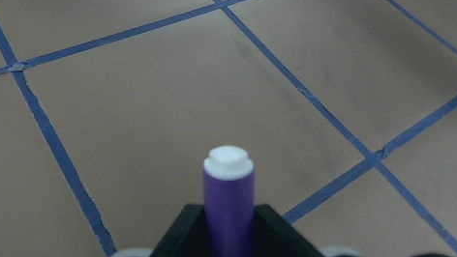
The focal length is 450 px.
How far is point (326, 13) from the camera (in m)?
0.563
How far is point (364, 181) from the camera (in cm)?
40.0
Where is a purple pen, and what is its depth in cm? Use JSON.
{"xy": [228, 165], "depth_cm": 13.4}
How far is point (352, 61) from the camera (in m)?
0.509
